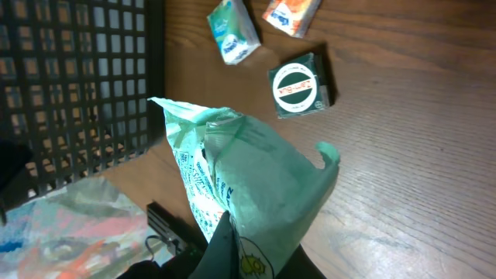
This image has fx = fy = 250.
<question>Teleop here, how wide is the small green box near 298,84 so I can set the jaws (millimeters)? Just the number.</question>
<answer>63</answer>
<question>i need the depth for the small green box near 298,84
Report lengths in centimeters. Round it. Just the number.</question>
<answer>28</answer>
